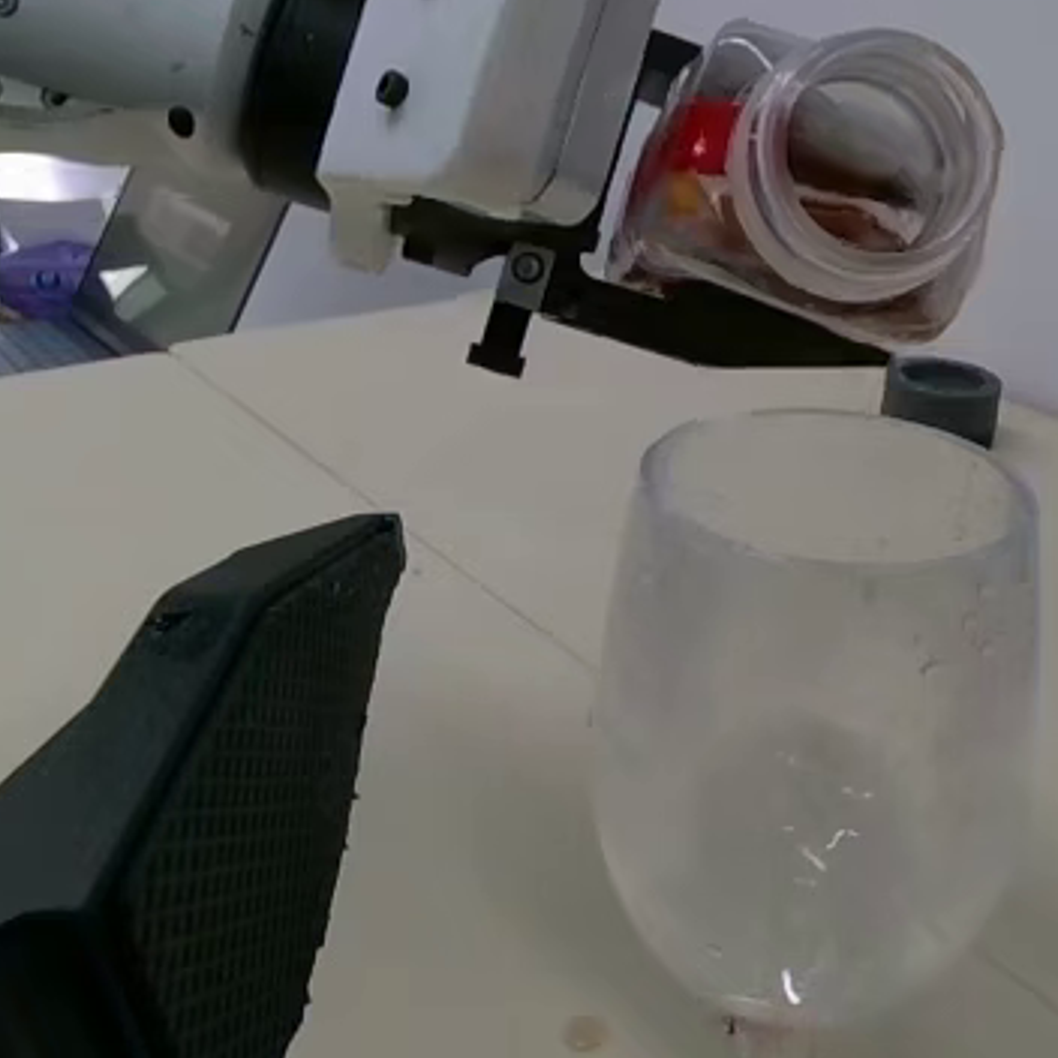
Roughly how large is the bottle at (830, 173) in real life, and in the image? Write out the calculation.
Physical span ≈ 5.3 cm
Endpoints: (655, 132), (986, 210)
Span in pixels = sqrt((986 - 655)^2 + (210 - 132)^2) = 340 px
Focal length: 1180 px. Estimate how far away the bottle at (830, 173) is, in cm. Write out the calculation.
Distance from the camera = focal length * physical span / span in pixels = 1180 * 5.3 / 340 = 18.4 cm
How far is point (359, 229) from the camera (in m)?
0.199
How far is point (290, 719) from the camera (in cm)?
7.7
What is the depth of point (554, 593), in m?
0.473
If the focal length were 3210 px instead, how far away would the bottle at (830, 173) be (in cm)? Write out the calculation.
Distance from the camera = focal length * physical span / span in pixels = 3210 * 5.3 / 340 = 50.0 cm
